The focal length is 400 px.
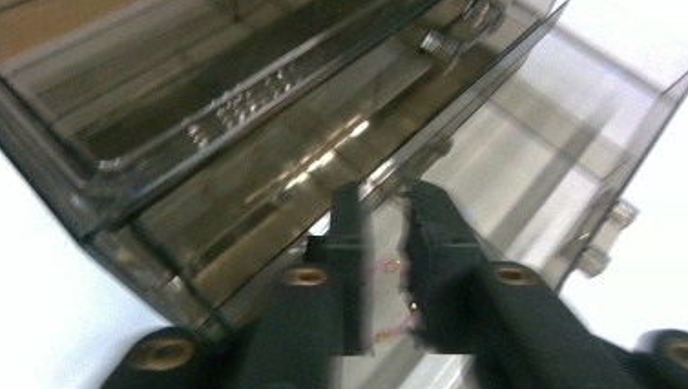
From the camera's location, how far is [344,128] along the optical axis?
0.115 metres

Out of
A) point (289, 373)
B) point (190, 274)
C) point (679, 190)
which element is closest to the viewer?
point (289, 373)

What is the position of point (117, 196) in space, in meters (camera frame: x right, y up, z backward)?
(-0.038, 0.000, -0.067)

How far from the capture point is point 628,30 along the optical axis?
0.274 meters

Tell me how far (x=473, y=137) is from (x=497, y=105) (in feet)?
0.103

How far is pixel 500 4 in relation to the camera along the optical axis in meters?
0.133

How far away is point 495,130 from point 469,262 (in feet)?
0.531

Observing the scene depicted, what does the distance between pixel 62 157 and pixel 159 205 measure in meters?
0.019

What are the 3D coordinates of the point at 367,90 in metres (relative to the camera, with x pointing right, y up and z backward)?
(0.007, 0.029, -0.111)

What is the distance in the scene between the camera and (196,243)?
0.091m

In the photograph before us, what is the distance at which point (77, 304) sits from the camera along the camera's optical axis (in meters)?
0.158

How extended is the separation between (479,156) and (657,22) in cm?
19.7

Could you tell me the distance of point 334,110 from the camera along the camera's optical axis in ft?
0.339

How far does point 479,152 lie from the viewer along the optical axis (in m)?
0.210

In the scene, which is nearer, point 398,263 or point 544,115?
point 398,263

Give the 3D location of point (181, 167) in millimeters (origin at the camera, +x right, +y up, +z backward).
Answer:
(-29, 5, -72)

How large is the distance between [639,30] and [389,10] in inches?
10.67

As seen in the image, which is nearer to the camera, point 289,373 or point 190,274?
point 289,373

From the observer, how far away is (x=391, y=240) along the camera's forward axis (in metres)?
0.180

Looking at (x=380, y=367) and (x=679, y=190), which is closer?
(x=380, y=367)

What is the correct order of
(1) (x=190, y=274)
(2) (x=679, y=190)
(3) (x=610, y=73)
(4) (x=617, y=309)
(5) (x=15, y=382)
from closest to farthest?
(1) (x=190, y=274), (5) (x=15, y=382), (4) (x=617, y=309), (2) (x=679, y=190), (3) (x=610, y=73)

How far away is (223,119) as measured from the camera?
7.8cm
